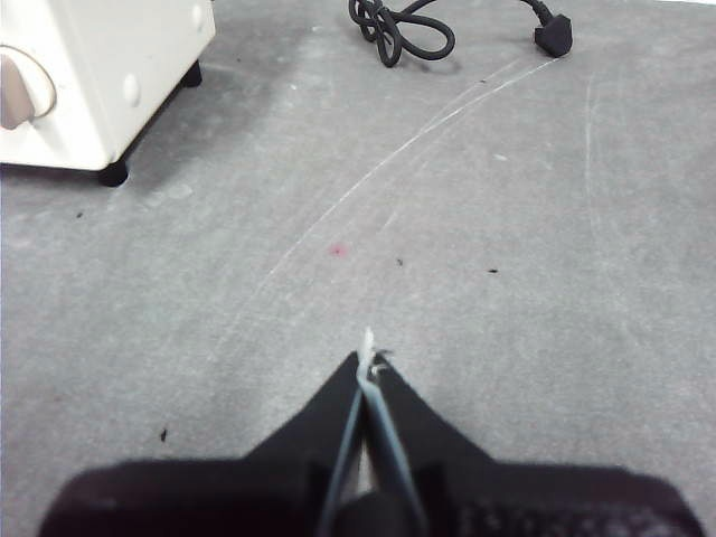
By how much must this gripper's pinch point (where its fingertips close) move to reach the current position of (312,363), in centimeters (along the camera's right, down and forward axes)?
(-2.5, 1.9, 9.9)

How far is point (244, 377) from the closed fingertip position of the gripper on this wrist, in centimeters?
11.0

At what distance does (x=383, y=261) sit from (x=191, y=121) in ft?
0.659

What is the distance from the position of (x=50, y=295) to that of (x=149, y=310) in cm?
5.1

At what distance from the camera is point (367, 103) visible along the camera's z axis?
413 millimetres

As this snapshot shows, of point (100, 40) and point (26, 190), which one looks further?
point (26, 190)

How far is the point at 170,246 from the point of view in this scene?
28.3cm

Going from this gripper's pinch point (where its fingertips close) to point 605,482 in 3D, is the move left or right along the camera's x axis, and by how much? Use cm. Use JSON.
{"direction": "right", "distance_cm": 2.6}

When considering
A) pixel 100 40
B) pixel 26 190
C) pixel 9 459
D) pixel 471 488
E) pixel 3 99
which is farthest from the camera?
pixel 26 190

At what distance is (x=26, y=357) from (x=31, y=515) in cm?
7.4

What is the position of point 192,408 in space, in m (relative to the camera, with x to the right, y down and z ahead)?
(-0.073, 0.060, 0.214)

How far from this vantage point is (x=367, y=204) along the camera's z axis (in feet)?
1.045

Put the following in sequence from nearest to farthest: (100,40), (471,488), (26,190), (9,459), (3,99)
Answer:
(471,488)
(9,459)
(3,99)
(100,40)
(26,190)

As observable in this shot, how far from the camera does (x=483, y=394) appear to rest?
22.5 cm

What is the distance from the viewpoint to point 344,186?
1.083ft

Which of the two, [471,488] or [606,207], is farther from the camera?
[606,207]

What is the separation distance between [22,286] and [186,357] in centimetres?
9.9

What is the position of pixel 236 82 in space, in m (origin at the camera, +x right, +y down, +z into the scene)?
(-0.110, -0.156, 0.428)

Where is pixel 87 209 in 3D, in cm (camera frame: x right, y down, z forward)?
(-16.6, -3.4, 30.1)

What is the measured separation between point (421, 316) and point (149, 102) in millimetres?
218

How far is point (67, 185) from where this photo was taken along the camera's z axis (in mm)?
317

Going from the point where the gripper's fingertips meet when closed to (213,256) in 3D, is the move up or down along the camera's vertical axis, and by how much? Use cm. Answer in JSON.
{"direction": "up", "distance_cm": 3.1}

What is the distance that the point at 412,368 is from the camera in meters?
0.233

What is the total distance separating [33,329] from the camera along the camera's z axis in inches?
9.38

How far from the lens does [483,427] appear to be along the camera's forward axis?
214mm

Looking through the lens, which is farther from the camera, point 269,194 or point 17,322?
point 269,194
